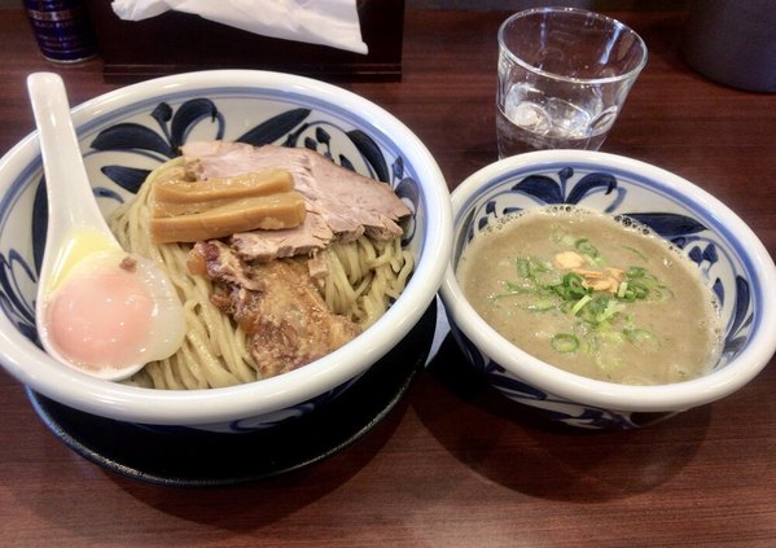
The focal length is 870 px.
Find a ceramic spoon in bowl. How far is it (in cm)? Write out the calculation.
Location: (92, 264)
Endpoints: (33, 75), (128, 376)
Apparent span = √((128 − 33)² + (376 − 75)²) = 316 px
Physical span ≈ 12.0 cm
Distance = focal length × physical span / apparent span = 870 × 12.0 / 316 = 33.0 cm
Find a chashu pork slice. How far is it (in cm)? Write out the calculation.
Location: (319, 188)
Endpoints: (184, 157), (399, 227)
Apparent span = √((399 − 184)² + (227 − 157)²) = 226 px
Physical span ≈ 9.5 cm
Distance = focal length × physical span / apparent span = 870 × 9.5 / 226 = 36.6 cm
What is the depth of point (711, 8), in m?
0.52
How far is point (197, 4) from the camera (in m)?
0.44
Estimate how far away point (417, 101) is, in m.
0.51
